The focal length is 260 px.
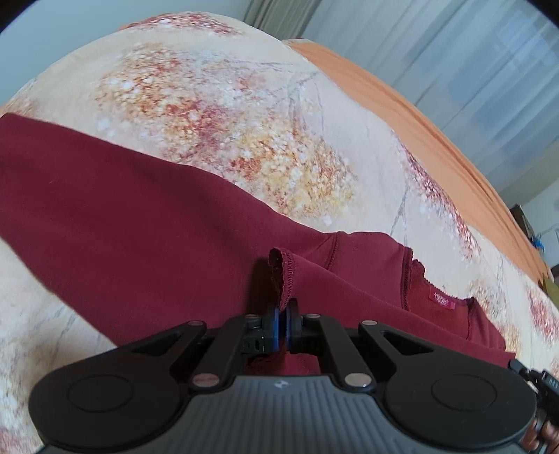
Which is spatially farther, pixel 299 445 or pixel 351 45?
pixel 351 45

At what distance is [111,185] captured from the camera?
0.16 m

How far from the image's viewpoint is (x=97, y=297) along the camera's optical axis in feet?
0.44

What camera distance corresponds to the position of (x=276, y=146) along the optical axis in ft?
0.78

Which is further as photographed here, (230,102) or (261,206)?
(230,102)

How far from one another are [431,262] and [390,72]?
2103 millimetres

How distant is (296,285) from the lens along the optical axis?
0.492ft

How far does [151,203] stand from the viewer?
171 millimetres

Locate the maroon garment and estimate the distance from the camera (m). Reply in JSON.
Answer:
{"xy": [147, 224], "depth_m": 0.166}

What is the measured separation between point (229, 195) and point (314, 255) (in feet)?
0.27

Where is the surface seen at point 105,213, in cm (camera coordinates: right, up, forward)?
(-12.7, 2.1, 15.4)

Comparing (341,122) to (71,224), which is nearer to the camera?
(71,224)

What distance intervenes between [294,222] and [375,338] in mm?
149

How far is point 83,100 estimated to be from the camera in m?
0.17

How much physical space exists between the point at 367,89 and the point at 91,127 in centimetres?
92.0

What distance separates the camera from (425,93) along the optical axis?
1651 millimetres

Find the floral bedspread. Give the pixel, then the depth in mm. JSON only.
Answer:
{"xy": [209, 104], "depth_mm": 220}

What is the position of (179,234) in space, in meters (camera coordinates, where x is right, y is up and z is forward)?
(-0.072, 0.005, 0.174)

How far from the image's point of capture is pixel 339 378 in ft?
0.20
